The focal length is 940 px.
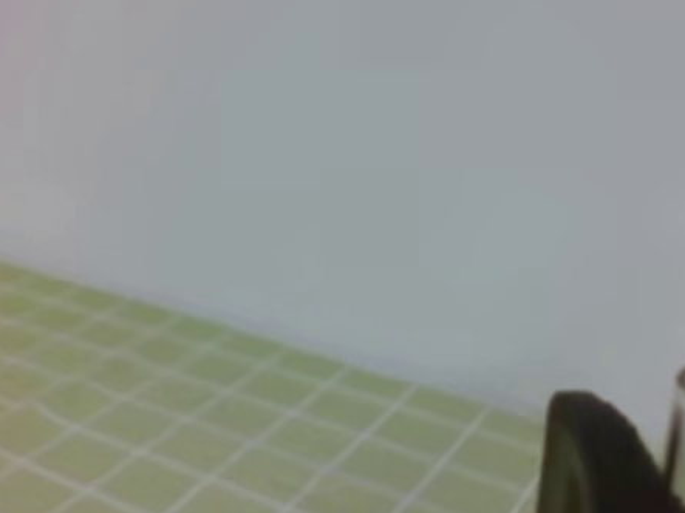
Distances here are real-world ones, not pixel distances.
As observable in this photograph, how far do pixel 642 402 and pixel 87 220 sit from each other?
41.5cm

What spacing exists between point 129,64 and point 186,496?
314 millimetres

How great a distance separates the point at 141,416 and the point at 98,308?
16.3cm

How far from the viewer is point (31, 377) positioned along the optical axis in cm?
57.6

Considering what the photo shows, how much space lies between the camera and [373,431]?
0.530 metres

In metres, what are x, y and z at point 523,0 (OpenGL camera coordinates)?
(0.092, 0.131, -0.489)

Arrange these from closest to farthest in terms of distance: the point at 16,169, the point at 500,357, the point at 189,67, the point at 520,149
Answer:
the point at 520,149, the point at 500,357, the point at 189,67, the point at 16,169

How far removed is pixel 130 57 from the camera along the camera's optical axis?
0.637 m

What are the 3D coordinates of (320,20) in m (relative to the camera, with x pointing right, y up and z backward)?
(-0.013, 0.138, -0.553)

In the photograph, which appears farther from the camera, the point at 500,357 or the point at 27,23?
the point at 27,23

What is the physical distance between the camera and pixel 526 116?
0.506 m

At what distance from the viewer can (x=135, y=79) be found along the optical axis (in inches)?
25.20

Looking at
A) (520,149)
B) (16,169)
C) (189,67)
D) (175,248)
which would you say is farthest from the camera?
(16,169)

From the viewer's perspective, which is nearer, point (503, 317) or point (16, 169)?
point (503, 317)

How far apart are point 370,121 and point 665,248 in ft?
0.586

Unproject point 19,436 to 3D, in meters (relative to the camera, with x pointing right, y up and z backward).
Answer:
(-0.178, -0.099, -0.512)

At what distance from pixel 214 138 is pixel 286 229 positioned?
0.078m

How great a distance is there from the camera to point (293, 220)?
1.985 feet

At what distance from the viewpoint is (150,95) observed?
637mm

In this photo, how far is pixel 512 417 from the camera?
55.1 centimetres

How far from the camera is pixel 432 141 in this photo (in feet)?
1.765

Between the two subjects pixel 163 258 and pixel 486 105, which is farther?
pixel 163 258

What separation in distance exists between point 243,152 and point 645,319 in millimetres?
267
